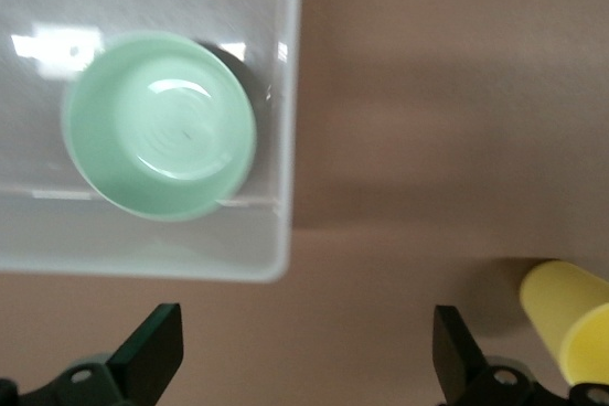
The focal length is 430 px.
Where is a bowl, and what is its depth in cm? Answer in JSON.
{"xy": [160, 125], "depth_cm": 31.4}
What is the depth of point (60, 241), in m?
0.261
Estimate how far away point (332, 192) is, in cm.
33.3
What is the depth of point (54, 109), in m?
0.307
